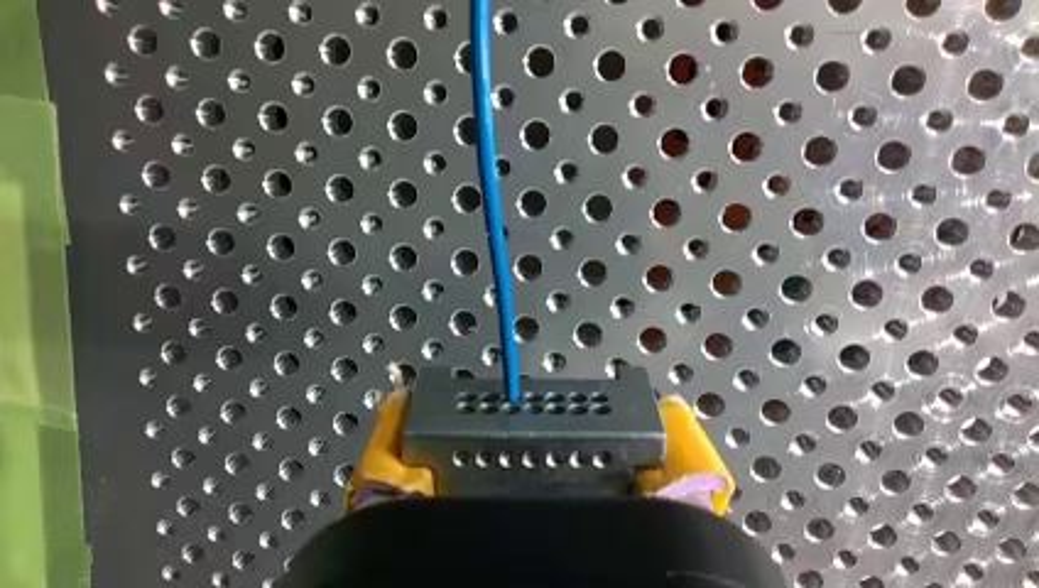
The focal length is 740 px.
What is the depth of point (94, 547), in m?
0.28
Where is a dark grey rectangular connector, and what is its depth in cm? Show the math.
Position in the image: (559, 444)
Edges: (405, 431), (662, 431)
Size in the image = 662 - 405 = 257 px
True size ~ 4.0 cm
Distance = focal length * true size / size in the image = 740 * 4.0 / 257 = 11.5 cm
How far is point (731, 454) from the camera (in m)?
0.24
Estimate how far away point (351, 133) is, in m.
0.22
